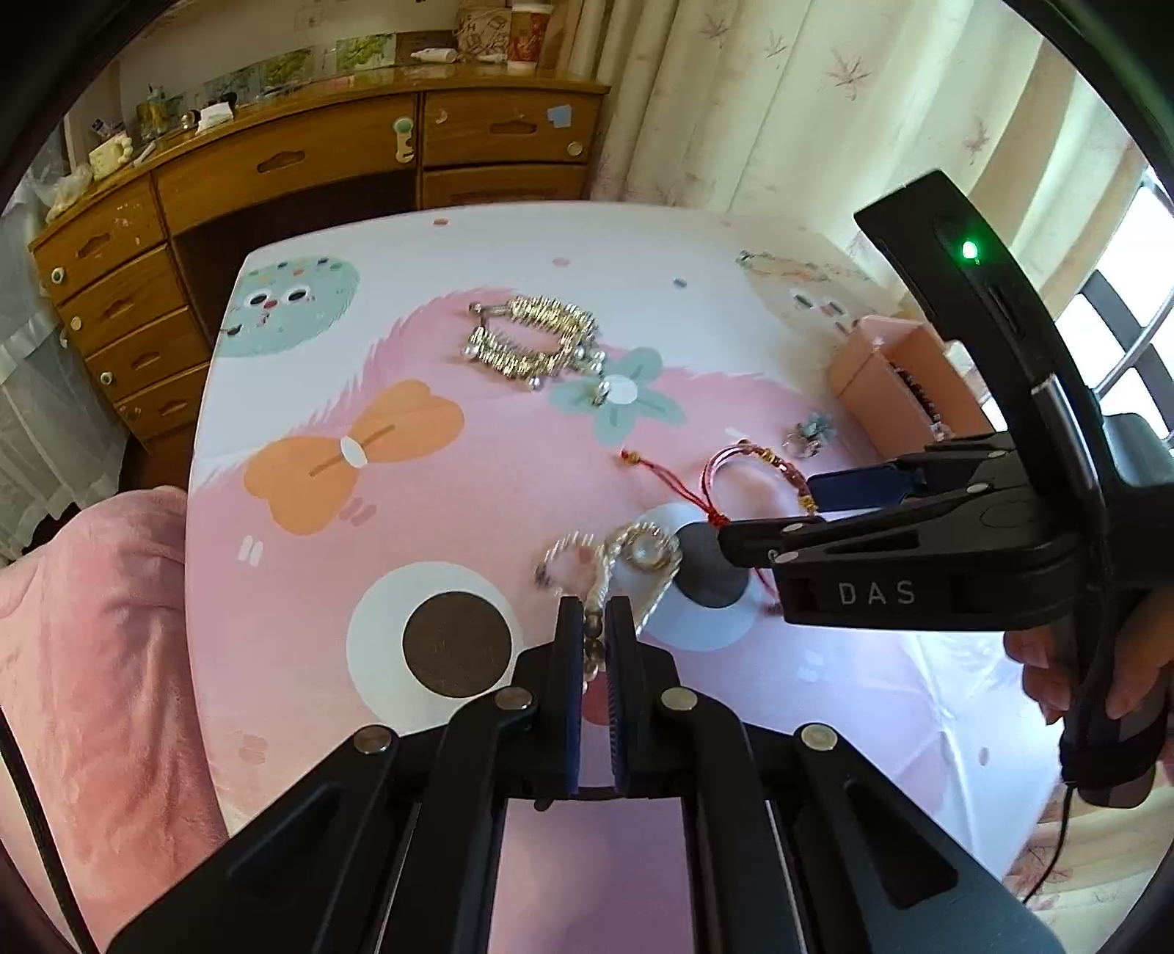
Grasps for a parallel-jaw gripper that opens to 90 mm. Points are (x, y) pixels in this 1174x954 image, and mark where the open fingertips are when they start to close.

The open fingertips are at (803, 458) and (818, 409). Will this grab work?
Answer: Yes

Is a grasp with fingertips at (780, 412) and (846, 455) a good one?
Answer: Yes

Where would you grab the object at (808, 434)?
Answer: [[809, 408], [817, 468]]

